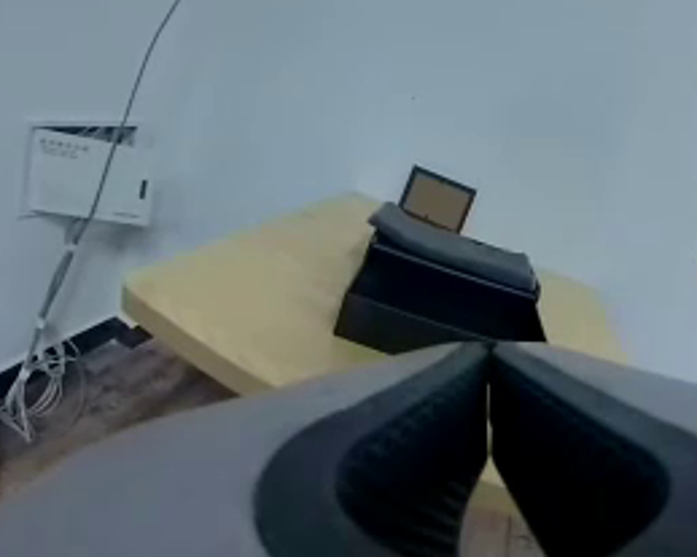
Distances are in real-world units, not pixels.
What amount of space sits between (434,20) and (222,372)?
2.463 ft

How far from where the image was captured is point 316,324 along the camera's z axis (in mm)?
480

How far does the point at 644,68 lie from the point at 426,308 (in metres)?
0.646

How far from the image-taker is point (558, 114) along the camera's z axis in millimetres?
692

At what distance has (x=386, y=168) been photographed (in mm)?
883

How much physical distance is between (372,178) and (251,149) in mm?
328

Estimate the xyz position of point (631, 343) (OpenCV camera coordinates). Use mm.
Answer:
(615, 188, 808)

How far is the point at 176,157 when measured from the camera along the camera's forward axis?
43.80 inches

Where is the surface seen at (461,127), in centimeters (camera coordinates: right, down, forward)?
(22.8, -30.8, 78.4)

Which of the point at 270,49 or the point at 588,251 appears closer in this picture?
the point at 588,251

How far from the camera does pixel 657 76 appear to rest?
0.577 m

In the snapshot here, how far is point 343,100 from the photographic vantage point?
2.846 feet

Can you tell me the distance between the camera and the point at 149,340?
137.2 cm

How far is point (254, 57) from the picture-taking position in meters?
0.921

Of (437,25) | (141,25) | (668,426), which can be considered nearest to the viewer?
(668,426)

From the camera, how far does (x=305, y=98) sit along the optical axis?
0.902 metres

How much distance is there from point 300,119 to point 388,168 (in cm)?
24.6

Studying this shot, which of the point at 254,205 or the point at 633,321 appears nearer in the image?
the point at 633,321

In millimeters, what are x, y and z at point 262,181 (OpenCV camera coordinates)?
(-219, -230, 1024)

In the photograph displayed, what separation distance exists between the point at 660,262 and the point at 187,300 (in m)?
0.860

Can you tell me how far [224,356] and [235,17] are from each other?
886mm

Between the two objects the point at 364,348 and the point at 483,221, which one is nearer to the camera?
the point at 364,348

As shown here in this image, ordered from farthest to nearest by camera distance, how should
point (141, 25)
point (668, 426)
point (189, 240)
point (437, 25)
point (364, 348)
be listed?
point (189, 240), point (141, 25), point (437, 25), point (364, 348), point (668, 426)
